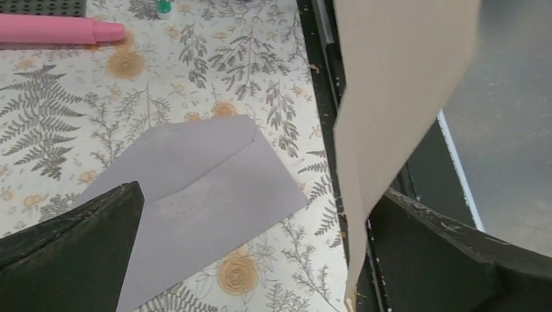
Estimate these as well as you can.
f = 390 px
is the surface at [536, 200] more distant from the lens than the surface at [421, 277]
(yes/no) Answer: yes
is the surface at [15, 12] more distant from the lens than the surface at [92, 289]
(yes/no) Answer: yes
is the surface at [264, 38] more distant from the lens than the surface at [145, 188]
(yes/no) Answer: yes
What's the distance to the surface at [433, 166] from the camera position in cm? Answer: 46.9 centimetres
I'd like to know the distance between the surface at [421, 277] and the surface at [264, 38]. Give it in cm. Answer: 46.5 centimetres
